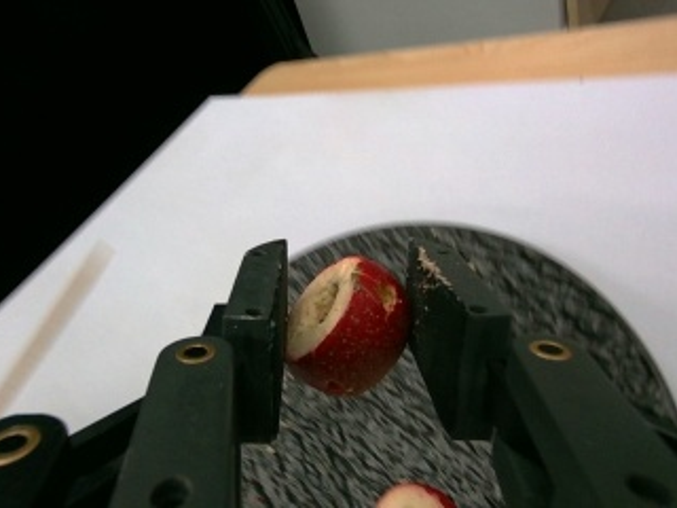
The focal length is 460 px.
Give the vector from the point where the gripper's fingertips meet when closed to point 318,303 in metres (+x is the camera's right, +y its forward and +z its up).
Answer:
(-0.008, -0.019, -0.004)

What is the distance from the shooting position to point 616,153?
0.24 m

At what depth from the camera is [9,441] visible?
5.6 centimetres

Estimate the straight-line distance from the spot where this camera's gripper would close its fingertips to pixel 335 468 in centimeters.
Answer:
10.7

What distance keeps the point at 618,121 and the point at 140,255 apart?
1.148 ft

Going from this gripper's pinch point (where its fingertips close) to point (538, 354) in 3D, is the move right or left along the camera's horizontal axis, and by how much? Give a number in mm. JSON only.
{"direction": "right", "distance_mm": 26}

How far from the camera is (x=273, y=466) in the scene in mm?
195

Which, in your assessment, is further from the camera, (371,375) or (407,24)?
(407,24)

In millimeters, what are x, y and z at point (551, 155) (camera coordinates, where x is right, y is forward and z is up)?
(117, 258, 54)

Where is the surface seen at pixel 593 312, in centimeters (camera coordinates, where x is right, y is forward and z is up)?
(9.1, 16.8, -2.1)

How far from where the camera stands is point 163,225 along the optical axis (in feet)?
1.30

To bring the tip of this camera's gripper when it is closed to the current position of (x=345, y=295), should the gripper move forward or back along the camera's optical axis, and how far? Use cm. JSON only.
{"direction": "back", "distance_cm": 2.1}

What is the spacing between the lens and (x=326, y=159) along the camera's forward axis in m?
0.35

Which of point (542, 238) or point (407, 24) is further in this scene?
point (407, 24)

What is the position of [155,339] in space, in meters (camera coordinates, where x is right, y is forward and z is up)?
(-0.122, 0.300, -0.057)

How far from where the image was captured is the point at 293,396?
0.702ft

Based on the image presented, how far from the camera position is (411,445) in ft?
0.58

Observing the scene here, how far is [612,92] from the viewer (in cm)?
27.0

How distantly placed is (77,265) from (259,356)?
0.42m

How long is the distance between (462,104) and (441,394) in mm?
281

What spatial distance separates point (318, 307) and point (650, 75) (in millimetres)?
274

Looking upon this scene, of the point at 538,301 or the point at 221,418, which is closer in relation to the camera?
the point at 221,418

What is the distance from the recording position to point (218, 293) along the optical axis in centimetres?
30.3

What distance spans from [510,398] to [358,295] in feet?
0.11

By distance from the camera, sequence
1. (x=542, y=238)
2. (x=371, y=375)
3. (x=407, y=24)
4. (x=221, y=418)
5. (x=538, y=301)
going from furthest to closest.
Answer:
(x=407, y=24) > (x=542, y=238) > (x=538, y=301) > (x=371, y=375) > (x=221, y=418)

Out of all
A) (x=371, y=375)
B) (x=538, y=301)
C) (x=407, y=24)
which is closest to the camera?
(x=371, y=375)

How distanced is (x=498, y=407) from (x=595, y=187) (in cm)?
19.7
